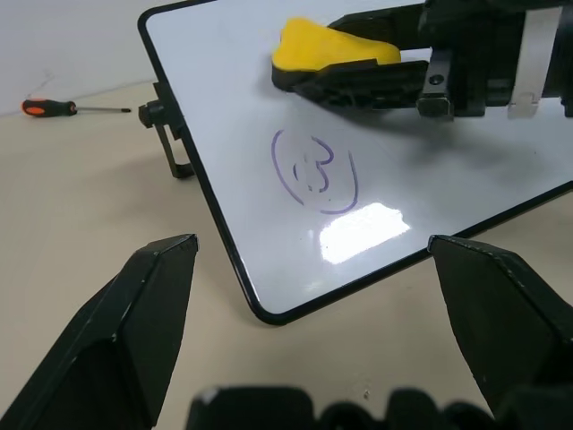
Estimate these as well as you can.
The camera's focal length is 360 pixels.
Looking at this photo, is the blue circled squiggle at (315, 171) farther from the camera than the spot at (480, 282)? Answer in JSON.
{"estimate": true}

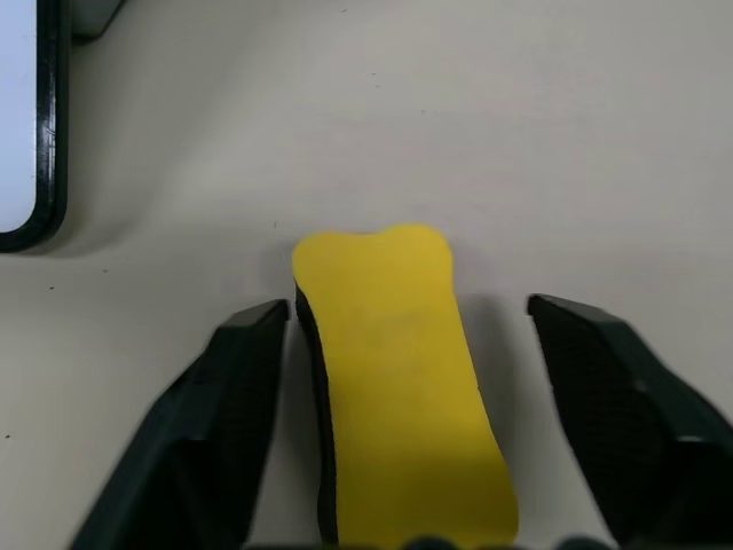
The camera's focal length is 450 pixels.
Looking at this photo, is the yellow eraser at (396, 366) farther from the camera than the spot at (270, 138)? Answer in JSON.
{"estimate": false}

